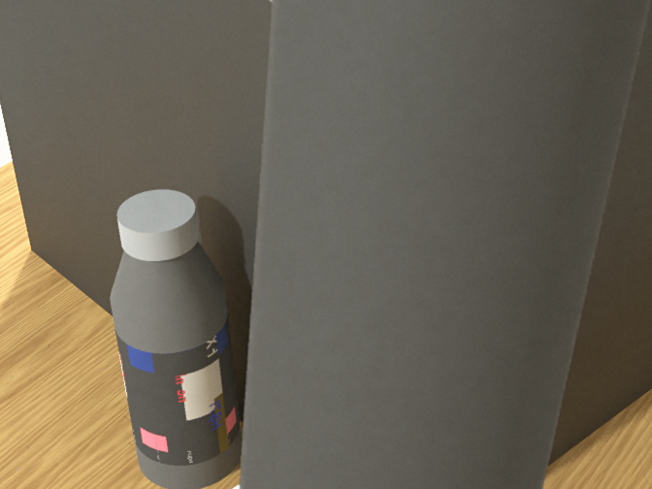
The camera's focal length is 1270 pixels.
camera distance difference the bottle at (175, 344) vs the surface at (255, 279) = 225 mm
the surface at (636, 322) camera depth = 545 mm
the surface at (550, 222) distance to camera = 232 mm
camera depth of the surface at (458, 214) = 226 mm
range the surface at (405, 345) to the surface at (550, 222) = 36 mm
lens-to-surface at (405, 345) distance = 240 mm
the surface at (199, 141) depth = 499 mm
